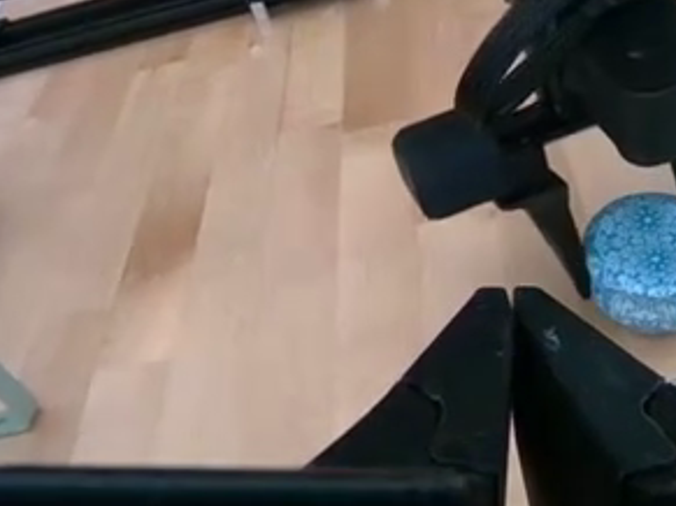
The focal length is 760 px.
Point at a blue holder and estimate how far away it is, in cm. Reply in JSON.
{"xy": [656, 251], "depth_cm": 33.9}
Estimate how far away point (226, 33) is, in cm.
66.2
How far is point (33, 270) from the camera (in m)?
0.494
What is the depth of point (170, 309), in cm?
44.0
